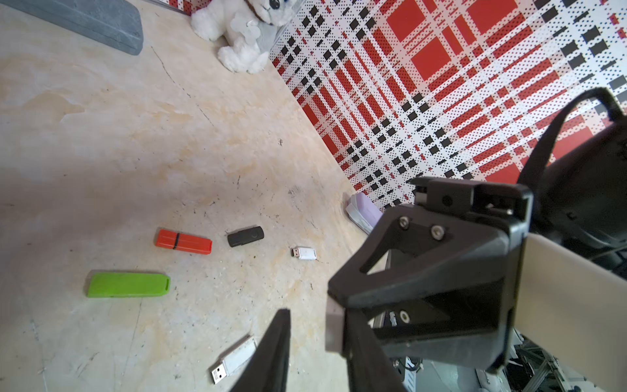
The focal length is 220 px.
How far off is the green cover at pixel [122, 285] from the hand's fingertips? 20.5 cm
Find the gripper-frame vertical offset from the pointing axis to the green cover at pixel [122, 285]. down 7.0 cm
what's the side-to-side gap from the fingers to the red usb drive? left 16.1 cm
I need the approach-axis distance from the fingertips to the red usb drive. 13.2 cm
